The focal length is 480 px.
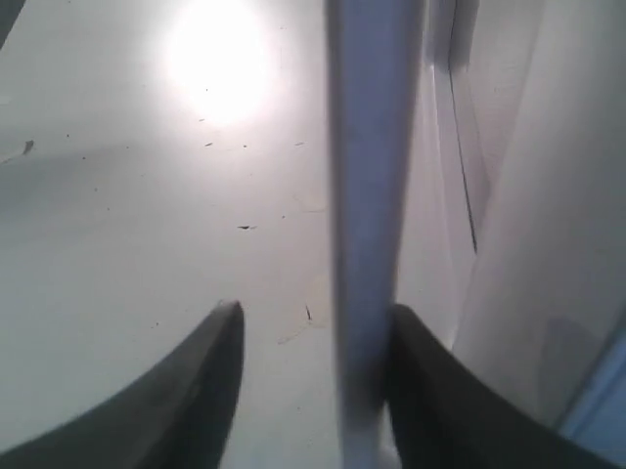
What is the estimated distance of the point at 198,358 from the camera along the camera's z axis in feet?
0.289

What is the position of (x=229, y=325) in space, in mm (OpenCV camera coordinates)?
(-17, 23, 102)

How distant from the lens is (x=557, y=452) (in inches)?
2.51

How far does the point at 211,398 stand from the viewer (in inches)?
3.50

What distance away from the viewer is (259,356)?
25.9 centimetres

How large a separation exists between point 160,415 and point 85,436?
1.0cm

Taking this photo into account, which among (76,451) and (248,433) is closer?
(76,451)

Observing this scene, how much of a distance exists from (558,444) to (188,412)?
52 mm

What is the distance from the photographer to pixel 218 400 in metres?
0.095

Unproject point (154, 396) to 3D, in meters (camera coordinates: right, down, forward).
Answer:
(-0.024, 0.028, 0.075)

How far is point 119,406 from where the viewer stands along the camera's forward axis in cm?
7.2

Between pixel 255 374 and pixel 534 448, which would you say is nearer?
pixel 534 448

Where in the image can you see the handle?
(373, 194)

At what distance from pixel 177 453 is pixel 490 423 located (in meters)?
0.045

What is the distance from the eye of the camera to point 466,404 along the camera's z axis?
77mm

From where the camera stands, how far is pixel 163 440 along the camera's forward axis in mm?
63
